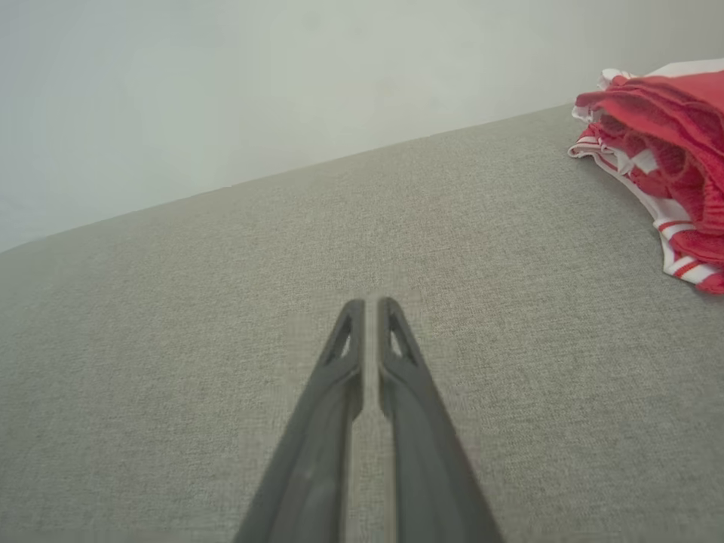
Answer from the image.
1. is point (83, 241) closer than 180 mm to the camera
no
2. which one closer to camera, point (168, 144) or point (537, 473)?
point (537, 473)
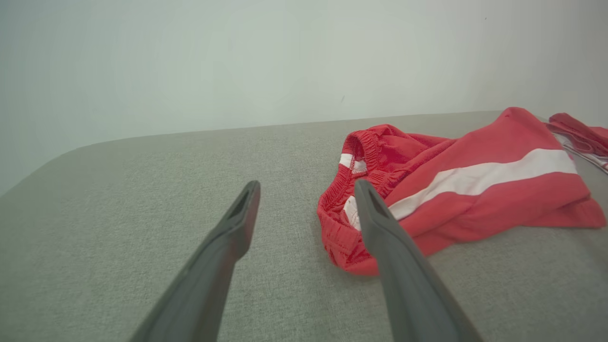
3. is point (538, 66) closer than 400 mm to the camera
no
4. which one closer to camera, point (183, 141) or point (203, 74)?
point (183, 141)
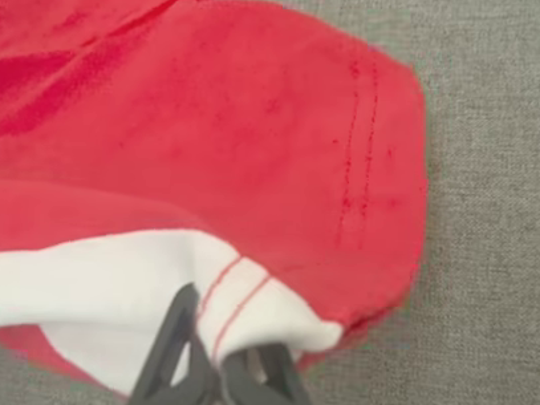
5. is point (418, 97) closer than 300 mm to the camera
yes
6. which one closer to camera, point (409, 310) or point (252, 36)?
point (409, 310)
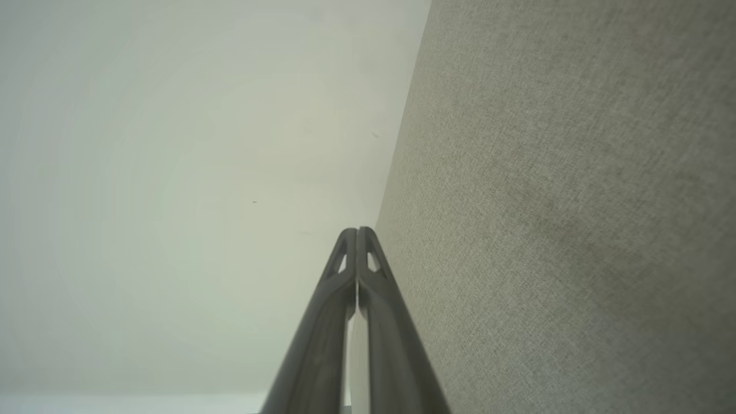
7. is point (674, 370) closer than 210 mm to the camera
yes
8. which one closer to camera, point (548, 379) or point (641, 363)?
point (641, 363)
